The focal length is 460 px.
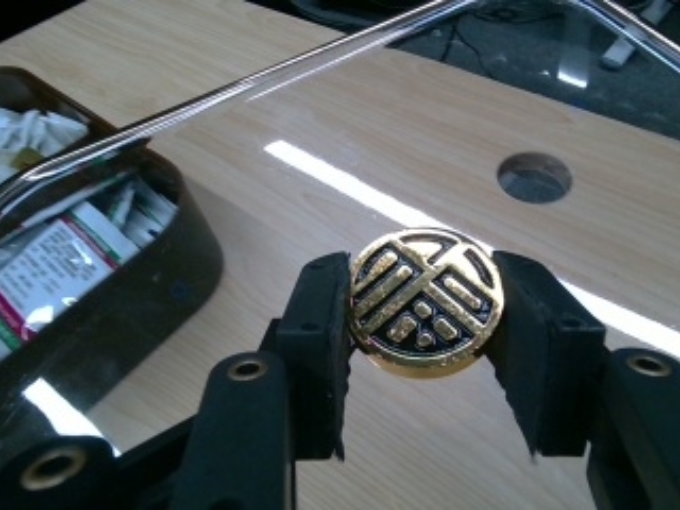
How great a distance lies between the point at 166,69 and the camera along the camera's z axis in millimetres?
443

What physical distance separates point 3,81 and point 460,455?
39.8 centimetres

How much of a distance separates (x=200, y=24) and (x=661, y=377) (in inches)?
20.88

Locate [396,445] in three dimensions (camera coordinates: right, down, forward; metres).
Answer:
(0.027, 0.091, 0.218)

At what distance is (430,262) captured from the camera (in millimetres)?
96

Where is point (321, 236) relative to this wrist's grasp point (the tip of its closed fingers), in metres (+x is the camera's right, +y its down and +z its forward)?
(-0.029, -0.020, 0.188)

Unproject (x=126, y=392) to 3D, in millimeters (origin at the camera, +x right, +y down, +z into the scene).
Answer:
(-113, 73, 255)

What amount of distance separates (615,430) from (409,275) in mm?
46

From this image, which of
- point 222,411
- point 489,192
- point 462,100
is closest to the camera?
point 222,411

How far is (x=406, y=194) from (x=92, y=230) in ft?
0.610

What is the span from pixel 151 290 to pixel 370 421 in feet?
0.423

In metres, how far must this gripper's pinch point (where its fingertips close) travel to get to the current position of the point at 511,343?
0.031

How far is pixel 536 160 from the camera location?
0.311 meters

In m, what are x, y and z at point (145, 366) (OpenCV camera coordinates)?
(-0.106, 0.061, 0.263)

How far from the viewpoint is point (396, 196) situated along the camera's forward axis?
309 millimetres

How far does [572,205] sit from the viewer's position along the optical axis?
0.933 ft

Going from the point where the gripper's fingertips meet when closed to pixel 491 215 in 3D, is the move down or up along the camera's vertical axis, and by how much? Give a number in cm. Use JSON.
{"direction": "up", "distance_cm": 3.4}

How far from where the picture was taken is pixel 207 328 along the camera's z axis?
0.271 metres

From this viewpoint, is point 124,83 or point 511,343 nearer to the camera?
point 511,343

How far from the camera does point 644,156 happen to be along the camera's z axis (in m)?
0.300

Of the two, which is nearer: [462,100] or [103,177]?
[103,177]

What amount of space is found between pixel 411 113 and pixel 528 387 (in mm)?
312

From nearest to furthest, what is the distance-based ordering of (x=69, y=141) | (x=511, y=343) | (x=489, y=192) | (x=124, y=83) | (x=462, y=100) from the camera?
(x=511, y=343), (x=489, y=192), (x=69, y=141), (x=462, y=100), (x=124, y=83)

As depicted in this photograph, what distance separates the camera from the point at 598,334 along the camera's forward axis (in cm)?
6.7

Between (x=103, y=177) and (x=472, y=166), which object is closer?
(x=103, y=177)

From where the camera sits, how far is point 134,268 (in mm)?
228

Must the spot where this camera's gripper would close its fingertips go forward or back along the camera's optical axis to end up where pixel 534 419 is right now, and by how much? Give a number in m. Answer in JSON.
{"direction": "back", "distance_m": 0.037}
